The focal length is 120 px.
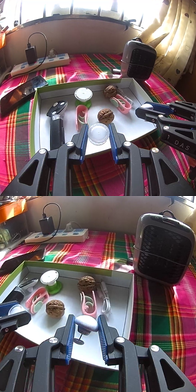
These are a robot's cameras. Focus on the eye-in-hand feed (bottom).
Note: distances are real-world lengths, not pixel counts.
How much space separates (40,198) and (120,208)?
1.288 feet

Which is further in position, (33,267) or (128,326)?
(33,267)

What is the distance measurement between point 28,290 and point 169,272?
278 mm

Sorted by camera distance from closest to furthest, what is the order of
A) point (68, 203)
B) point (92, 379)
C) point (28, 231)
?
point (92, 379) < point (68, 203) < point (28, 231)

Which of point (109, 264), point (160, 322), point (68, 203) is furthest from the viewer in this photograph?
point (68, 203)

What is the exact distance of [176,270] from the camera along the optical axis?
17.6 centimetres

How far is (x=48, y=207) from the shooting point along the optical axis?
403 millimetres

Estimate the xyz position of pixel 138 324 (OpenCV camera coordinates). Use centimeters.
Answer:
(6.4, 4.8, 16.9)

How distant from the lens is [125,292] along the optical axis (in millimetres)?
204

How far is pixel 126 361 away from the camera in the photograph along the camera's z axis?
0.061 m

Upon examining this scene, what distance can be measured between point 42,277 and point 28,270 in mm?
94

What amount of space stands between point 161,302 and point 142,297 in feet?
0.136

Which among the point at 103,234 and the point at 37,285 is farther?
the point at 103,234

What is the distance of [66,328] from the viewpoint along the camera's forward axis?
0.307 ft

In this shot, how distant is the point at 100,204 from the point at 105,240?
181 mm

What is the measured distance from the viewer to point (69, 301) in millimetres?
193

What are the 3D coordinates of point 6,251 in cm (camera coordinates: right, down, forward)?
(-41.1, -19.3, 37.5)

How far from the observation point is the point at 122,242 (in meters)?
0.355

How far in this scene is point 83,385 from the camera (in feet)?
0.364

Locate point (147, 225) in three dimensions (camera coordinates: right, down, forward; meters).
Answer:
(0.086, -0.112, 0.157)

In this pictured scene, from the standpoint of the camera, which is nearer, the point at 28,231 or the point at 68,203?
the point at 68,203

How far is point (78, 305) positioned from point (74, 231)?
303 mm

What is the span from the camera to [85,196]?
1.136 ft
